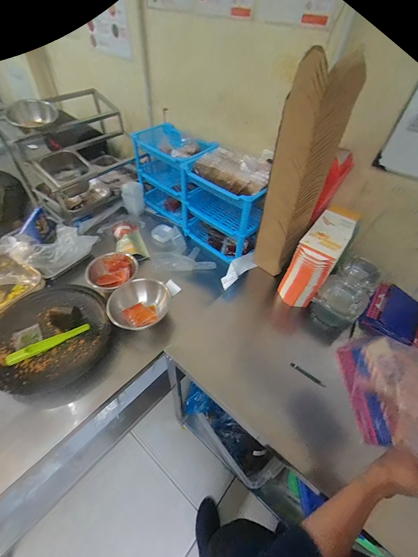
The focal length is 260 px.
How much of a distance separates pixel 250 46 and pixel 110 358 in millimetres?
1024

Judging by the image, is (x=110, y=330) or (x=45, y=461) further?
(x=45, y=461)

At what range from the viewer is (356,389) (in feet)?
1.575

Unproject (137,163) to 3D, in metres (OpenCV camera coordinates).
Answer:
(-0.303, -0.492, 1.093)

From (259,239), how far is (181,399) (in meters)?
0.719

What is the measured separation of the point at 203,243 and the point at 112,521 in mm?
1279

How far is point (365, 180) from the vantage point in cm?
67.7

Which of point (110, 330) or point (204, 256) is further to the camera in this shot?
point (204, 256)

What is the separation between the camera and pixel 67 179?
1036 mm

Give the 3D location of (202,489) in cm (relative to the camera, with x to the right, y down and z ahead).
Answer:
(-2.9, 96.4, 117.0)

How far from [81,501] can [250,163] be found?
5.102 feet

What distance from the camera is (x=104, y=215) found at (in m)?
1.179

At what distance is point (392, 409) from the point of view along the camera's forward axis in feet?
1.410

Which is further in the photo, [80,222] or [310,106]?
[80,222]

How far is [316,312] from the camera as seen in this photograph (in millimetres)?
786

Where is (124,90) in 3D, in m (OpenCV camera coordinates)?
(-0.391, -0.874, 1.193)

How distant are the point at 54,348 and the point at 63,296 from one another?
0.168m

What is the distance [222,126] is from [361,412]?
1089mm

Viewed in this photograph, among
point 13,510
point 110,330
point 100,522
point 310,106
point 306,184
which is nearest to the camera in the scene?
point 310,106

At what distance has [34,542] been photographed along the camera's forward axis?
102.0 cm

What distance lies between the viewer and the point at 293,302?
0.827 metres

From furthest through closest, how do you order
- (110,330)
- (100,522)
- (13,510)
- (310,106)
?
(100,522) → (13,510) → (110,330) → (310,106)

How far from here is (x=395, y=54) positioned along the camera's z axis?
44.3 centimetres
